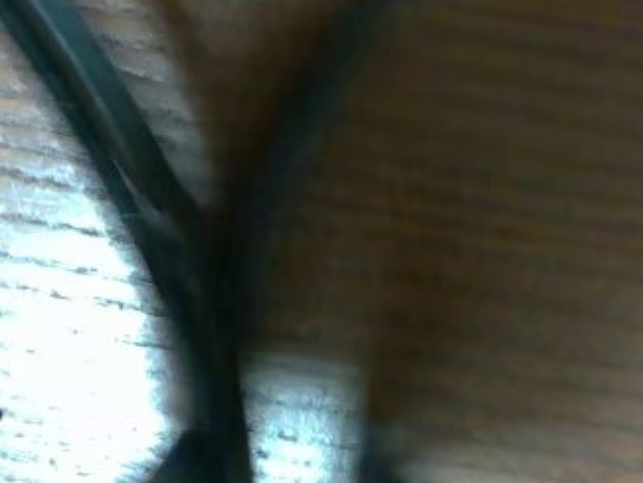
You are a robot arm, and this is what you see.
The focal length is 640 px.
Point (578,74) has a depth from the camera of three inches.
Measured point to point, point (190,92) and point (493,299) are two inches apart.
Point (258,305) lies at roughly four inches from the camera.
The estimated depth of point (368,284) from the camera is three inches.
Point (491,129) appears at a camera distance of three inches.
